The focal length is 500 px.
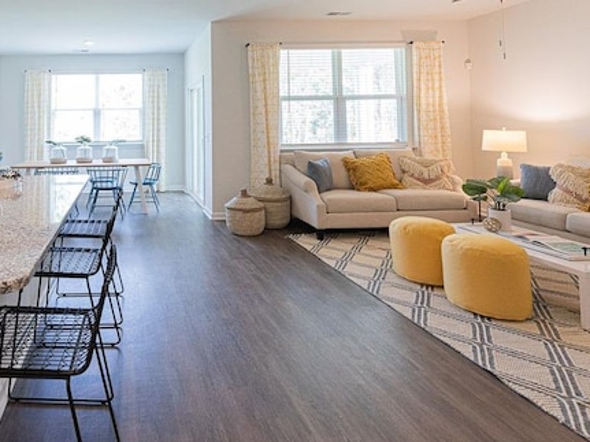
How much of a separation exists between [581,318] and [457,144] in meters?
4.56

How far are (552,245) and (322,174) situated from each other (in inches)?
120

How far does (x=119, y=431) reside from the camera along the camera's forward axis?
1.87 metres

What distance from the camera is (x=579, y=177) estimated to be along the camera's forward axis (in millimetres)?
4952

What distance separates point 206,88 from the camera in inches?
284

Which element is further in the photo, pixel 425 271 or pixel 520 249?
pixel 425 271

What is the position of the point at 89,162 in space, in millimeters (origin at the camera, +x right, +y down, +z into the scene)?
(-3121, -896, 7281)

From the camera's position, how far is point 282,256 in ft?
16.5

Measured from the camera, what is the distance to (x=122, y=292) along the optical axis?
3.62 m

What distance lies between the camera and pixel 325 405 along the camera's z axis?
2.14 metres

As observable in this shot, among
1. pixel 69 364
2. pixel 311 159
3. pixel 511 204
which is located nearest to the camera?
pixel 69 364

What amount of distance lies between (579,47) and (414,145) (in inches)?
85.6

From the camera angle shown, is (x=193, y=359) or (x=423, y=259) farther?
(x=423, y=259)

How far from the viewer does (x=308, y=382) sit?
2.35m

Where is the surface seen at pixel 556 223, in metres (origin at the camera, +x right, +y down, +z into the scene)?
(2.33, 0.03, 4.75)

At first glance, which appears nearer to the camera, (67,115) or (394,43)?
(394,43)

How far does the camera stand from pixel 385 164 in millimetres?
6397

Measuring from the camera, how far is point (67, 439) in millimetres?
1794

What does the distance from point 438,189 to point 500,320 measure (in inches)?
129

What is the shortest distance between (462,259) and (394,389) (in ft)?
4.16

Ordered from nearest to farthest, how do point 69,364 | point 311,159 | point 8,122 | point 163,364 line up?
point 69,364
point 163,364
point 311,159
point 8,122

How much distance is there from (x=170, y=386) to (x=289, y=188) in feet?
14.5

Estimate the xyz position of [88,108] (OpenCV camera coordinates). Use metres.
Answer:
(-4.16, -2.26, 9.64)
